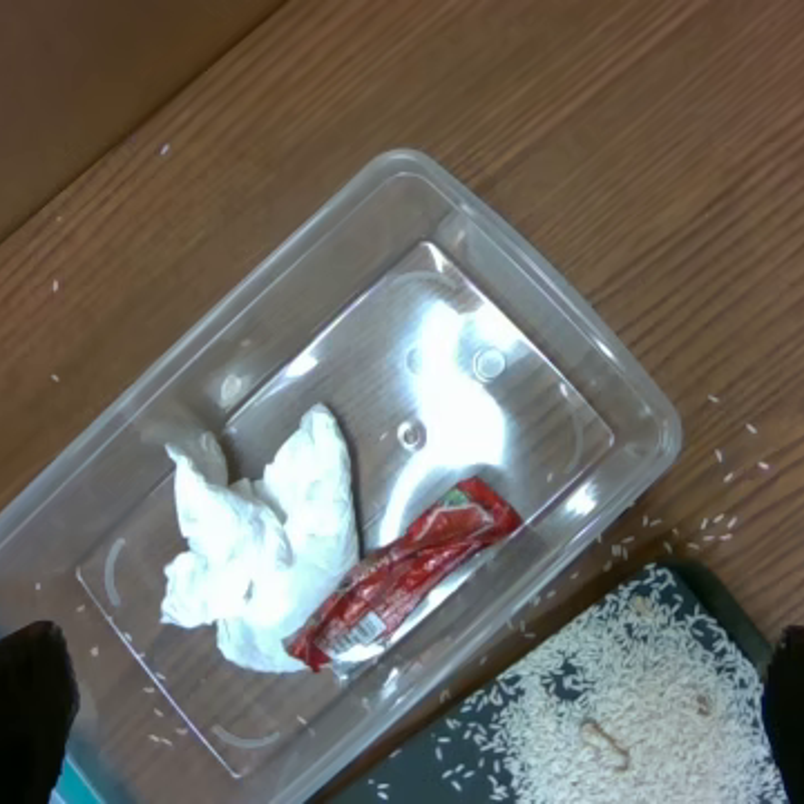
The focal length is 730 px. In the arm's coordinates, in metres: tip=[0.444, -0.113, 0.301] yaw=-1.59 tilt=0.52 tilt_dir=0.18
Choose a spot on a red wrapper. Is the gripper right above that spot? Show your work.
Red wrapper: pixel (470, 521)
Where the gripper would land: (478, 508)
Error right in the image ≈ -0.004 m
Error up in the image ≈ -0.007 m
Image right, in the arm's axes = (cos(yaw), sin(yaw)) = (cos(-1.59), sin(-1.59)) = (-0.019, -1.000)
Image up, in the arm's axes = (-sin(yaw), cos(yaw)) = (1.000, -0.019)
Move = error right × image right + error up × image up = -0.004 × (-0.019, -1.000) + (-0.007) × (1.000, -0.019) = (-0.007, 0.004) m
Goal = tip + move = (0.444, -0.113) + (-0.007, 0.004) = (0.437, -0.109) m
Length of the move = √((-0.007)² + 0.004²) = 0.008 m
Lined up (within 0.02 m)? 0.008 < 0.02, so yes
